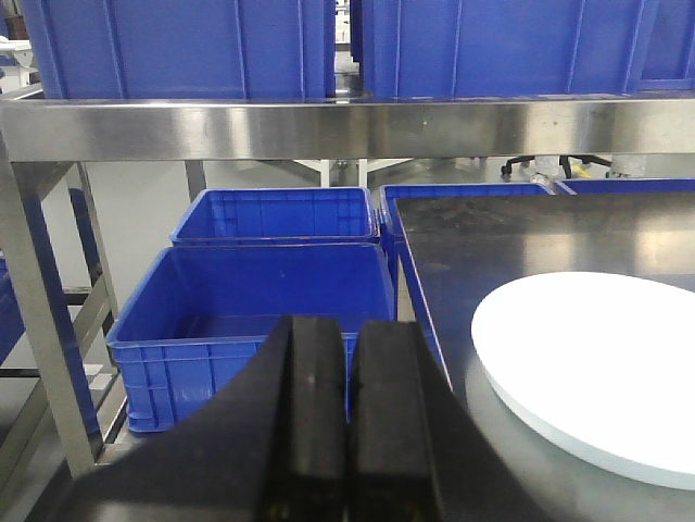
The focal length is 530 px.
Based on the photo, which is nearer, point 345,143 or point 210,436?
point 210,436

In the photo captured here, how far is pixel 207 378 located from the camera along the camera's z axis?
2.620 ft

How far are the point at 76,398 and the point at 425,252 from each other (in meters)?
0.56

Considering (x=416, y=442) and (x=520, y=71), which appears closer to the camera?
(x=416, y=442)

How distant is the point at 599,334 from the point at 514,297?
0.06 metres

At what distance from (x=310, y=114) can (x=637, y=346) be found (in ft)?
1.25

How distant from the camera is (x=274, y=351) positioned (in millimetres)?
99

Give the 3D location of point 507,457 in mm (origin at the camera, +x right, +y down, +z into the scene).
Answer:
(90, 112, 271)

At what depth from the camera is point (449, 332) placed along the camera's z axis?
1.184ft

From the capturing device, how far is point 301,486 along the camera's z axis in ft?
0.25

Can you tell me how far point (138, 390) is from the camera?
0.82 meters

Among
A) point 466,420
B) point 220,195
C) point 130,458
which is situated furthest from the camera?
point 220,195

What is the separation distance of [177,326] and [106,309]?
0.47 meters

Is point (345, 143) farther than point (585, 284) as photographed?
Yes

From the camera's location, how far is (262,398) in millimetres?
81

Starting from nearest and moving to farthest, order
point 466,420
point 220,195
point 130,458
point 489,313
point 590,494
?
point 130,458 < point 466,420 < point 590,494 < point 489,313 < point 220,195

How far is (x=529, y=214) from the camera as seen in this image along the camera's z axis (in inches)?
21.17

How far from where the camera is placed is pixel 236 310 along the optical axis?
1.13 metres

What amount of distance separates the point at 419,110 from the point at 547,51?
172 millimetres

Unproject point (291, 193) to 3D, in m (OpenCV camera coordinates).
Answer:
(-0.107, -0.117, 1.368)

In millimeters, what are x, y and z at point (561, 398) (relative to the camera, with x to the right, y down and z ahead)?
(115, 80, 264)

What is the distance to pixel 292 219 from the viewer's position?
1400mm

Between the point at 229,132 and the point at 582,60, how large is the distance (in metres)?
0.41
